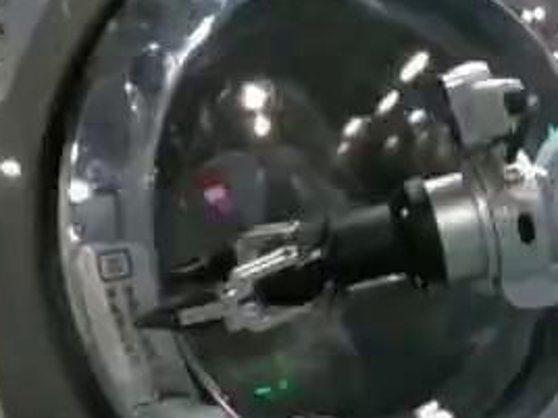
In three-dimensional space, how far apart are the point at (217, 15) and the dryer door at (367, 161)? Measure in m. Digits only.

0.18

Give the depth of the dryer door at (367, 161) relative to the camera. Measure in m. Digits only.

0.64

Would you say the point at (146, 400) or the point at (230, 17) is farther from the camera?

point at (230, 17)

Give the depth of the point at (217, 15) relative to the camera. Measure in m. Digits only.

0.57

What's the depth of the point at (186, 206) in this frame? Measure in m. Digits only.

0.57

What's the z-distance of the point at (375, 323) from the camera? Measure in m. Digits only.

0.60

